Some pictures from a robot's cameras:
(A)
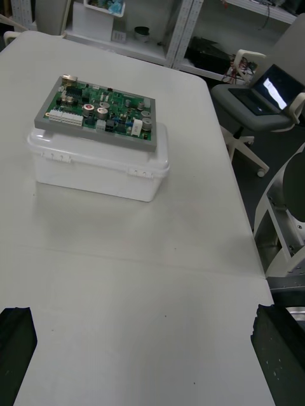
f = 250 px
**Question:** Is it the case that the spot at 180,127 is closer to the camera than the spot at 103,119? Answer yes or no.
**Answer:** no

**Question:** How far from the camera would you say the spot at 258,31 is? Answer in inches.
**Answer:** 97.7

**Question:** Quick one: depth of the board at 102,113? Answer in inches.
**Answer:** 16.2

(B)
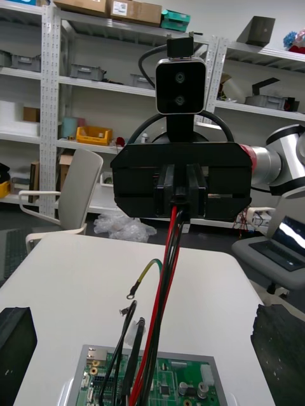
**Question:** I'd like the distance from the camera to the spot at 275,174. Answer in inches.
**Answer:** 14.4

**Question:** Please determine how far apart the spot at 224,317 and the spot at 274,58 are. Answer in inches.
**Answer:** 96.9

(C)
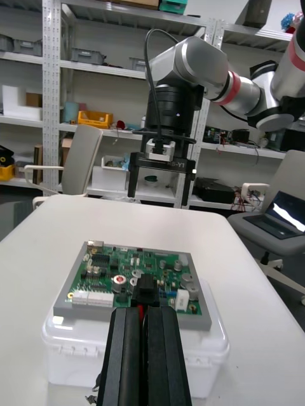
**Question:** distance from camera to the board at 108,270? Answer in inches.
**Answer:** 14.7

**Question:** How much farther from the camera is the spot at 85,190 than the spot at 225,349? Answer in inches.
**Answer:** 34.2

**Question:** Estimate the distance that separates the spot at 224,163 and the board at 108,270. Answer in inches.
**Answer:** 106.6

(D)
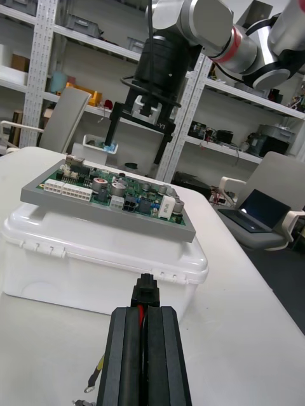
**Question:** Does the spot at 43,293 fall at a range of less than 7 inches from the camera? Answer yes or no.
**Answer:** no

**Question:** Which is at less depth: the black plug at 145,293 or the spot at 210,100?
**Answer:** black plug at 145,293

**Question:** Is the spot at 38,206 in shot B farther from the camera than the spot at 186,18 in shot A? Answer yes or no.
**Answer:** yes

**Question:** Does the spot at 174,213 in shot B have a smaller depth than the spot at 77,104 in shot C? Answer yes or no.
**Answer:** yes

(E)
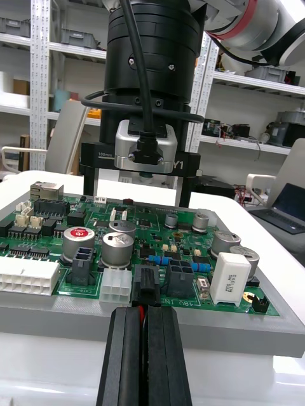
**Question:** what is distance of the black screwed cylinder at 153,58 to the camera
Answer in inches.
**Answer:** 8.2

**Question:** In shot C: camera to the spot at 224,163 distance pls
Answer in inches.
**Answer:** 112.8

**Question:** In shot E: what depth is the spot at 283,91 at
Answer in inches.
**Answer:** 90.8

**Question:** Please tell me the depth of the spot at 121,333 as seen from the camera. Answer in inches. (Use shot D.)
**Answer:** 3.5

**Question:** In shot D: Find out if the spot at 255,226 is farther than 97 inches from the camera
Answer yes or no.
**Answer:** no

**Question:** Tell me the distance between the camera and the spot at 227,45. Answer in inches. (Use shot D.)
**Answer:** 17.1

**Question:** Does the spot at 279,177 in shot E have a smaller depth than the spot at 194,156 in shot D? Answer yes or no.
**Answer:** yes

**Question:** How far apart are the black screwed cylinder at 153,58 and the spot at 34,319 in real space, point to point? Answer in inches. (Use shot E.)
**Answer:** 8.2

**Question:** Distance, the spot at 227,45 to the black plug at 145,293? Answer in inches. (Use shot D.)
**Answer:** 18.6

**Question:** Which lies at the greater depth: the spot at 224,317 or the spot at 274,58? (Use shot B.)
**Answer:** spot at 274,58

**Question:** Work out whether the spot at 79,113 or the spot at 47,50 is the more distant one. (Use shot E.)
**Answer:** spot at 47,50

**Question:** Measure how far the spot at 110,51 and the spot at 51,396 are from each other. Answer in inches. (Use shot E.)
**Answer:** 10.1

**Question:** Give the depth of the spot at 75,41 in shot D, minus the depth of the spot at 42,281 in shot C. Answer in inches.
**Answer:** 68.3

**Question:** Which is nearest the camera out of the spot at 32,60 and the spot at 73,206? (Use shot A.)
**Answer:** spot at 73,206

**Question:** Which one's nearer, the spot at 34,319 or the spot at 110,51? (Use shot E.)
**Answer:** spot at 34,319

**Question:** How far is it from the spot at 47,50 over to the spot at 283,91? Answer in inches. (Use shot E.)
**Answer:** 83.6

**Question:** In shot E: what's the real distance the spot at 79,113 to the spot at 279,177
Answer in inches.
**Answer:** 52.7

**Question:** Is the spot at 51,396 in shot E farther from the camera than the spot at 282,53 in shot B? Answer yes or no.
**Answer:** no

